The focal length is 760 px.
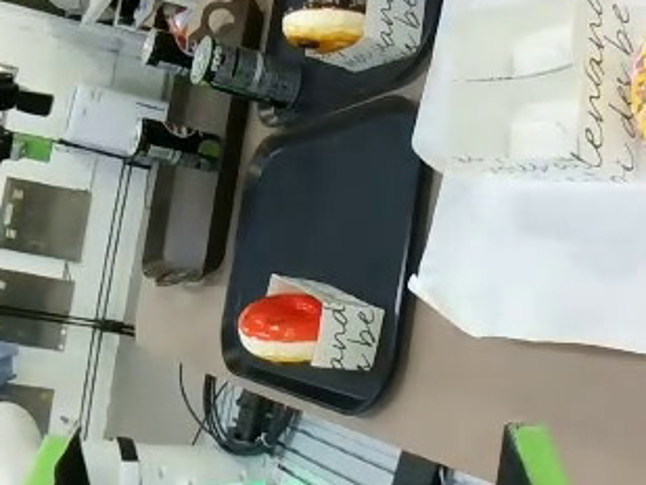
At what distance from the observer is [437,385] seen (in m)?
0.527

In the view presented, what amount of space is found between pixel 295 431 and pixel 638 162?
0.706 metres

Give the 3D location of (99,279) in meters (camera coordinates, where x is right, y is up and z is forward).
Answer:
(-1.275, -0.212, 4.194)

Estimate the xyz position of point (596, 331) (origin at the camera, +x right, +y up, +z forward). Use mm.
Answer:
(143, -46, 377)

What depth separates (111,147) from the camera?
409.4cm

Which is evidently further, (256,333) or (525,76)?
(256,333)

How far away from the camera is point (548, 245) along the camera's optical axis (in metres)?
0.427

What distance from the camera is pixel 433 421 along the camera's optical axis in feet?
1.716

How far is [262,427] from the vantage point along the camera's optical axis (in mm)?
1029

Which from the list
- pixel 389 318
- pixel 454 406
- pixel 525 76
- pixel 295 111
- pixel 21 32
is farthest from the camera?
pixel 21 32

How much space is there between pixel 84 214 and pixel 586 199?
4.040m

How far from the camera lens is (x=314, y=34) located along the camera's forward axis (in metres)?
0.618

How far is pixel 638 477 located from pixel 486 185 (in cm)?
20.5

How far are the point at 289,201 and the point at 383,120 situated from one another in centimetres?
17.1

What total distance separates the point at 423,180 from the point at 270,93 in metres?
0.259

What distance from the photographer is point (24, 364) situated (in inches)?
158.08

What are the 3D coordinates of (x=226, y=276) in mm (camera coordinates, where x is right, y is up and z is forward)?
(-114, -41, 894)

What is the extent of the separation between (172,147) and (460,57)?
1.813 ft

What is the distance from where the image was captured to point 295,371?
70.7 centimetres

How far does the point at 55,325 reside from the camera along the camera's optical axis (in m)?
4.096

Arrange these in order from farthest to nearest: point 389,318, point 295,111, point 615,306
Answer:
point 295,111, point 389,318, point 615,306

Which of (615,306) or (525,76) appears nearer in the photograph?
(615,306)

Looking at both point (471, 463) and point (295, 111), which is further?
point (295, 111)
